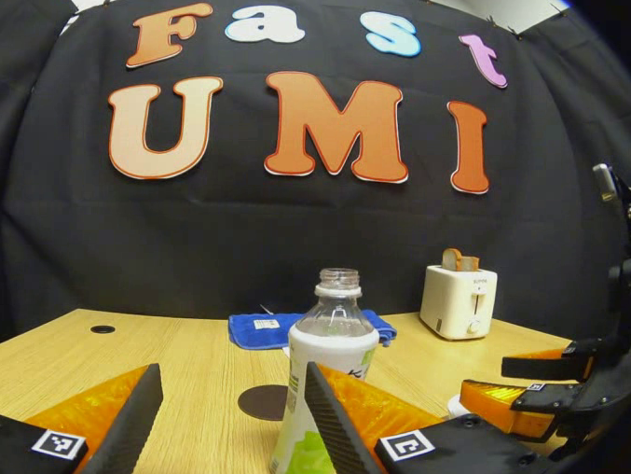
d(the bottle @ (329, 347), the spot at (292, 87)) (centimeters): 71.6
distance between the spot at (281, 366) and the spot at (262, 384) (centimeters): 7.2
the bottle @ (329, 347) z-depth (centimeters): 15.9
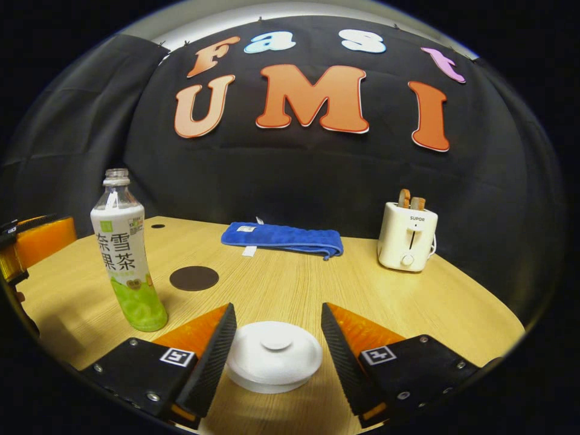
d(the spot at (375, 157), the lid @ (274, 355)) (centimeters): 60.1
distance between the spot at (214, 172) and the spot at (393, 336) (centimeters): 70.2
the lid @ (274, 355) z-depth (centimeters): 10.0
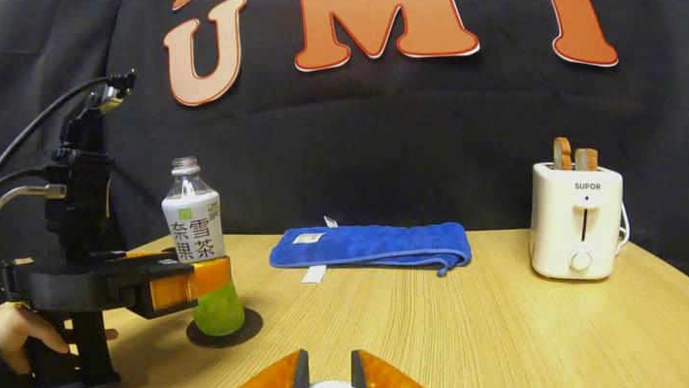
d(the spot at (489, 117), the spot at (201, 362)) (centimeters): 59.1
distance between the spot at (517, 67) and the spot at (230, 352) (centimeters): 64.9
the spot at (126, 119) z-depth (centimeters): 68.9
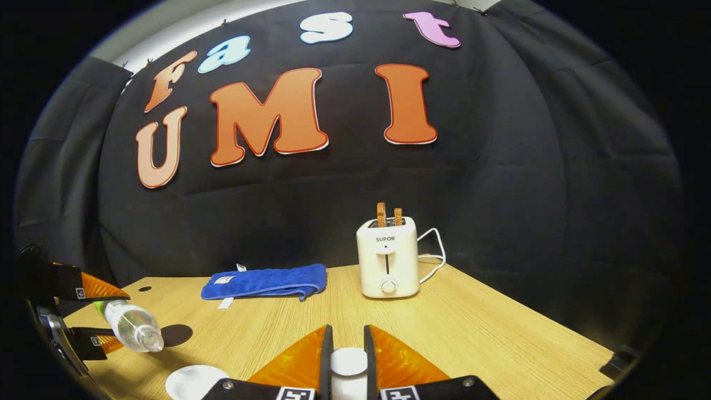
d(the folded blue cloth @ (265, 282), the dark round coaster @ (176, 334)) (centimeters): 26.4
distance between the white teacup lid @ (350, 361) and the wooden table @ (492, 342) (centimeters): 24.0
the white teacup lid @ (350, 361) z-depth (centimeters): 9.4
